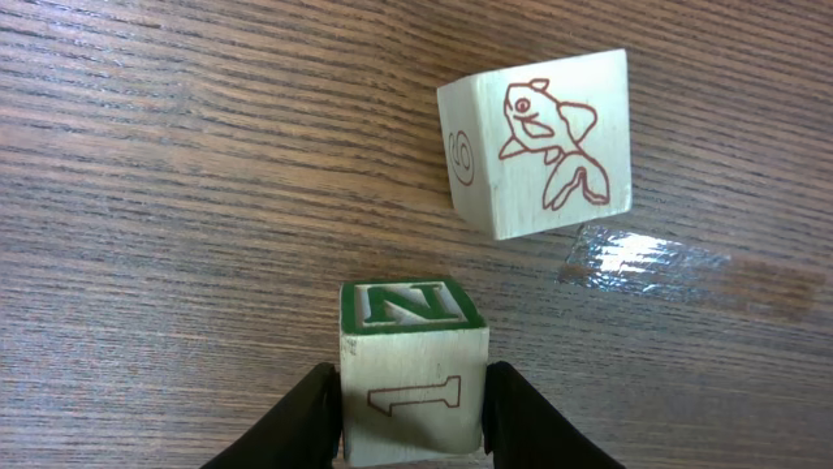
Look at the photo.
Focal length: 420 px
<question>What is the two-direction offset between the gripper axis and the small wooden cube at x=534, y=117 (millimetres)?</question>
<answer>right by 22 millimetres, then up by 58 millimetres</answer>
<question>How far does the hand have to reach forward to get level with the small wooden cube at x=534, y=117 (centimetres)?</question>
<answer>0.6 centimetres</answer>
